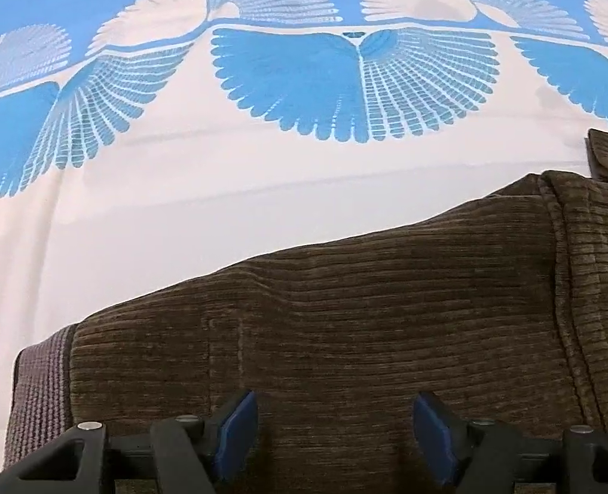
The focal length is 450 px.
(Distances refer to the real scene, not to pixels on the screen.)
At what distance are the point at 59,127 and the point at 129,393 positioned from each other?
295 mm

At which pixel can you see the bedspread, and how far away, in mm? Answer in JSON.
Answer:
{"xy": [290, 191], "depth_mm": 321}

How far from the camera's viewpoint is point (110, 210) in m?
0.321

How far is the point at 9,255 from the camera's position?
306mm

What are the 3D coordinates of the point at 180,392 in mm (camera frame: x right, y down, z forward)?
(-62, 70, 207)

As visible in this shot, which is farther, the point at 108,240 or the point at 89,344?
the point at 108,240

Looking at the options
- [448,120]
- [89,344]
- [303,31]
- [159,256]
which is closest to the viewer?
[89,344]

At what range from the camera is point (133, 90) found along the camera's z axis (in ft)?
1.269

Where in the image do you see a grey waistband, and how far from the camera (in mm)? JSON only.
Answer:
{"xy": [39, 395], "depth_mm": 195}

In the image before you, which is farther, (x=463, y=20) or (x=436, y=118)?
(x=463, y=20)

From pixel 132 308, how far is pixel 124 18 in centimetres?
41.2

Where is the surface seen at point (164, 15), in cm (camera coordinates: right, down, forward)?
(-16.5, -27.1, 45.1)

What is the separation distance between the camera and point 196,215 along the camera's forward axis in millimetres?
315

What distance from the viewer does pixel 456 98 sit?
1.203ft

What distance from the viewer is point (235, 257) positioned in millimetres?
296

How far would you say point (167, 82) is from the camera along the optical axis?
1.273 ft

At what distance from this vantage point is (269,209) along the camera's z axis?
0.314 meters

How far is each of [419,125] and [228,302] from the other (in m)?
0.221

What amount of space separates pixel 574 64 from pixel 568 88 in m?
0.057
